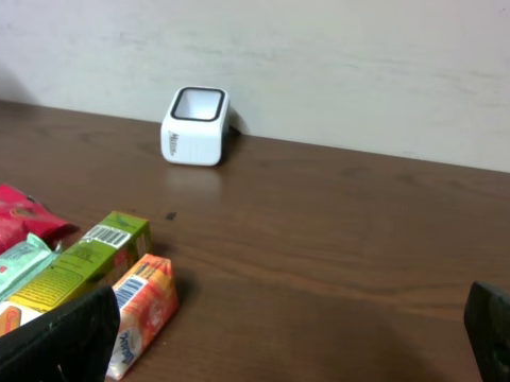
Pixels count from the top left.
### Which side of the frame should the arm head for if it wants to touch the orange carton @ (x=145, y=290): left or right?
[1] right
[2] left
[2]

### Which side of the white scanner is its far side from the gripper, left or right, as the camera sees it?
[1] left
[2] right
[1]

